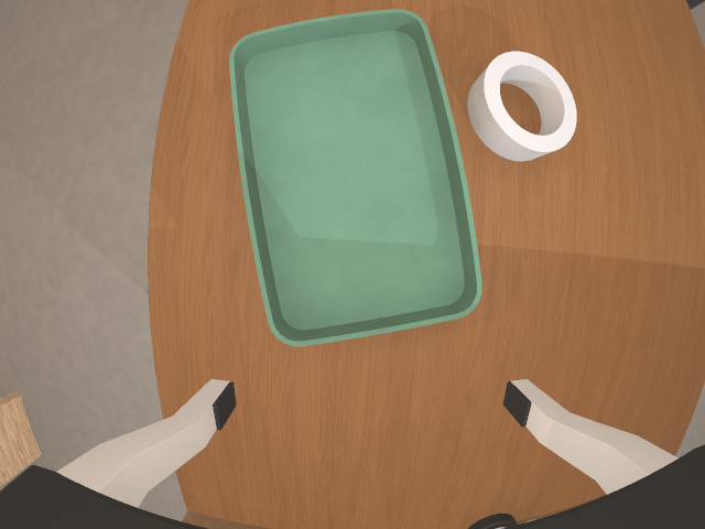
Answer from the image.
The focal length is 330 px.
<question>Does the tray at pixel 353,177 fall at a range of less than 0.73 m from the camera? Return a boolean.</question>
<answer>True</answer>
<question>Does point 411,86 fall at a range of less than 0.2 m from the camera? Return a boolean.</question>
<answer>False</answer>
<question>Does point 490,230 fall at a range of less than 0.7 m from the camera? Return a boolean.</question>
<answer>True</answer>
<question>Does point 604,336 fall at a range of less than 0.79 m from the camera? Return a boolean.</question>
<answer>True</answer>
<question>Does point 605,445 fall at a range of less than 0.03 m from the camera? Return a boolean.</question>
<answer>False</answer>
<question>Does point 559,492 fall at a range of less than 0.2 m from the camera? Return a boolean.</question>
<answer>False</answer>
